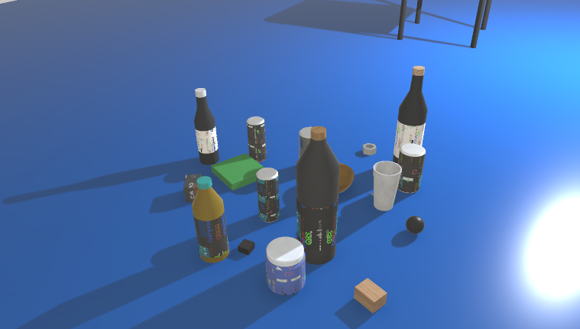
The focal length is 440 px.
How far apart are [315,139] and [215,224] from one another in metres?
0.284

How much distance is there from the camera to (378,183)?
108.4 cm

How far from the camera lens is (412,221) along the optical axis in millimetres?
1029

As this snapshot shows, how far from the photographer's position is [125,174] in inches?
51.05

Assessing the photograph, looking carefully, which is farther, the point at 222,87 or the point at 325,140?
the point at 222,87

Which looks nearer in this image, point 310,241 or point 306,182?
point 306,182

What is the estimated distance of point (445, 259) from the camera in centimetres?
97.4

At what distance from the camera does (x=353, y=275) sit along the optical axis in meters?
0.939

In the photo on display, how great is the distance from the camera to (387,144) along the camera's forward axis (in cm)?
142.4

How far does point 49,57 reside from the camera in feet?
7.519

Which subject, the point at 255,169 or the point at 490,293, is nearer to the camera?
the point at 490,293

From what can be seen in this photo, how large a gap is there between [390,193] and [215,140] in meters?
0.541

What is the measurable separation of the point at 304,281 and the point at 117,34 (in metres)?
2.278

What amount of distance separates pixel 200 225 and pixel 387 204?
18.71 inches

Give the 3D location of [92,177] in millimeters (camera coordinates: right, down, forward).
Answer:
(-583, 37, 1289)

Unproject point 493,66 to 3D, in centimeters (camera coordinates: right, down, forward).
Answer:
(93.3, -45.1, 202.7)

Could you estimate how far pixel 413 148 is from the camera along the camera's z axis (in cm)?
115.4
